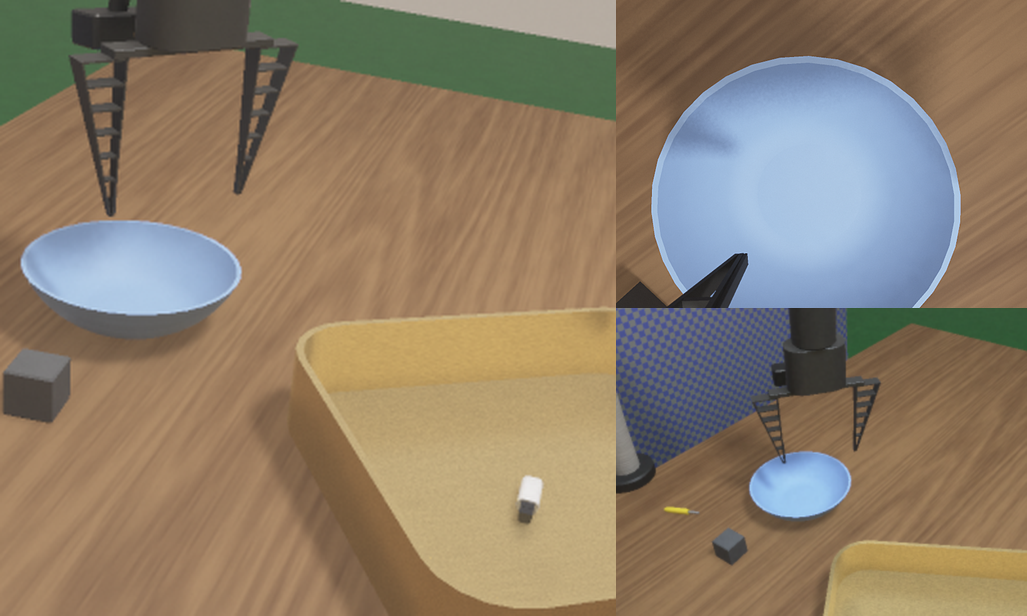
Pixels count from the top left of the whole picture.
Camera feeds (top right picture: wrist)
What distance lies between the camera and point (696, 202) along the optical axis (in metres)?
0.165

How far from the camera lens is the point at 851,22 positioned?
17.1cm

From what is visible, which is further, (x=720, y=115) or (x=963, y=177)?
(x=963, y=177)

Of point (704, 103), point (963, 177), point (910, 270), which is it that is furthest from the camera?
point (963, 177)

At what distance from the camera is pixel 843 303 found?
17.1 centimetres

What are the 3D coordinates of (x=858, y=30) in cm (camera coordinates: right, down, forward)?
(2.2, -7.2, 17.2)

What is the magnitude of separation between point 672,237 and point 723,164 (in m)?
0.047

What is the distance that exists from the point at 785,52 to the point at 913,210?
119mm

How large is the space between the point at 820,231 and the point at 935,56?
127 mm

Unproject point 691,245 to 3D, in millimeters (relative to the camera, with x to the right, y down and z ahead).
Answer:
(-72, 51, 161)

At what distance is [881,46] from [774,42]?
2.48 inches

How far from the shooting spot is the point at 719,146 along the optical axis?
0.538 feet

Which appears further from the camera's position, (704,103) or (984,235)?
(984,235)

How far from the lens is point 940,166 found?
0.146 meters

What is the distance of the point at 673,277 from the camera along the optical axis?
5.94 inches

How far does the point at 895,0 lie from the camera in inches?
6.67

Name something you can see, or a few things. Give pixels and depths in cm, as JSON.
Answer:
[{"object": "bowl", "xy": [808, 189], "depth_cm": 18.1}]

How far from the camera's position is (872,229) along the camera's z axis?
18.2 centimetres
